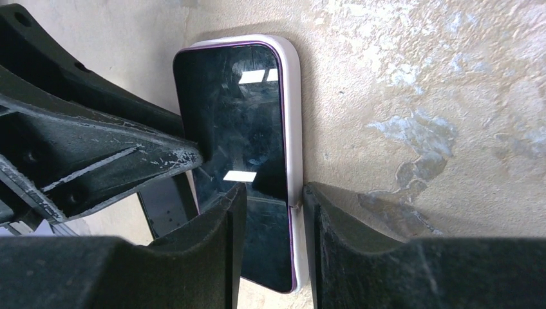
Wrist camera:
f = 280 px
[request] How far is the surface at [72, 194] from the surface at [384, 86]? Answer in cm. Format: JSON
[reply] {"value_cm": 17.0}
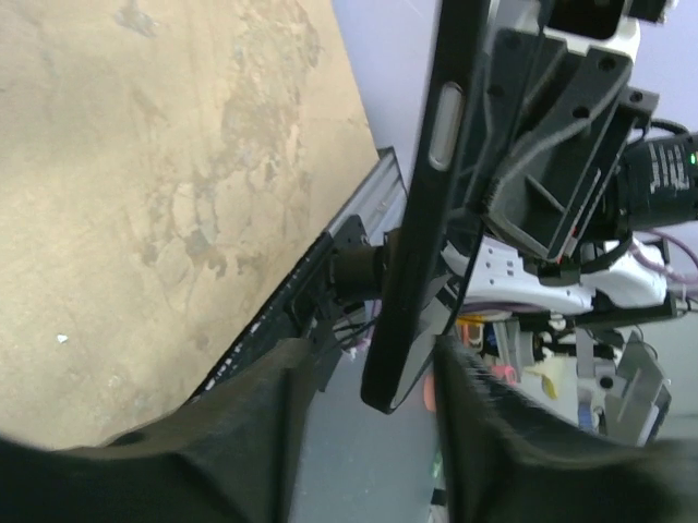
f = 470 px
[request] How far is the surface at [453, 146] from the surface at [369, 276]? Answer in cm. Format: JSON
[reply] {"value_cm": 40.9}
